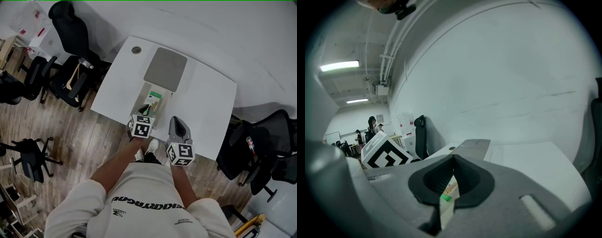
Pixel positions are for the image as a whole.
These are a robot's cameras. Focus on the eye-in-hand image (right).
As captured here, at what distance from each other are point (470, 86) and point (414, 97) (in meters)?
1.070

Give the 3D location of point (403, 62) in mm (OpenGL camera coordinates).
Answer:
(-1497, 1641, -1443)

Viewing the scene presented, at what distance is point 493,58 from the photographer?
400mm

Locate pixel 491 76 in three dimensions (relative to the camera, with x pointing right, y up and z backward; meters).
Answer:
(0.283, 0.315, -0.447)

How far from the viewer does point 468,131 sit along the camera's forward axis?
0.633 meters

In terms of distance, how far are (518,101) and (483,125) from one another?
311 mm

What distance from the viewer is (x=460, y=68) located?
0.576 metres

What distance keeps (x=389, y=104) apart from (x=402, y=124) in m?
3.470

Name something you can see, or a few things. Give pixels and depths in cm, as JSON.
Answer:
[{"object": "lid", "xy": [473, 147], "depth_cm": 39.2}]

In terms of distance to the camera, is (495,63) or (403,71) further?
(403,71)

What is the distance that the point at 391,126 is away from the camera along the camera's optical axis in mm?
3705

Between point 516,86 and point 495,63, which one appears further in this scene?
point 495,63

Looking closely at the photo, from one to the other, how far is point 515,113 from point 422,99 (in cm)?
112.9

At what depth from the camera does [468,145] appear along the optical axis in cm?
43.2

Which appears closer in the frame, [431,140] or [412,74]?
[431,140]

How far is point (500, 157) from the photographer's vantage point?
1.109 ft

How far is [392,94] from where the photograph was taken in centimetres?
237.4

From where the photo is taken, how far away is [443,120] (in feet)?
2.625
